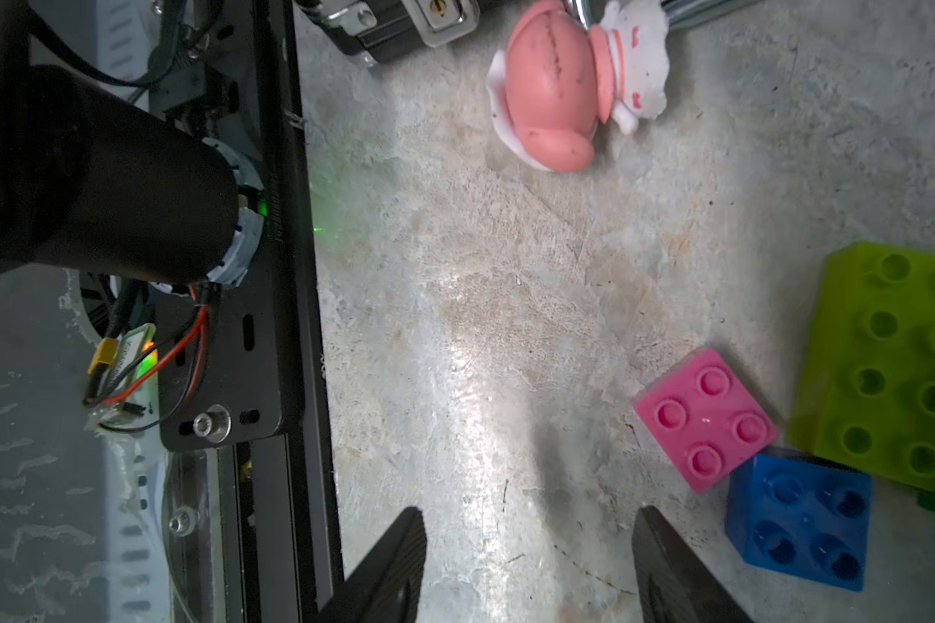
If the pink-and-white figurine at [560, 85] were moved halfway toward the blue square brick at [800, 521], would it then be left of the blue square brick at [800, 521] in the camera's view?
yes
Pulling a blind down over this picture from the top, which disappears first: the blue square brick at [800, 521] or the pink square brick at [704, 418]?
the pink square brick
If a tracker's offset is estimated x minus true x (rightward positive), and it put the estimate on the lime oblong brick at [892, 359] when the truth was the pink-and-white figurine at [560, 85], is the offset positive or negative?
positive
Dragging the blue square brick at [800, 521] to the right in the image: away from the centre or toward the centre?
away from the centre
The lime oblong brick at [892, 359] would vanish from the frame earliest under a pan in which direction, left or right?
left
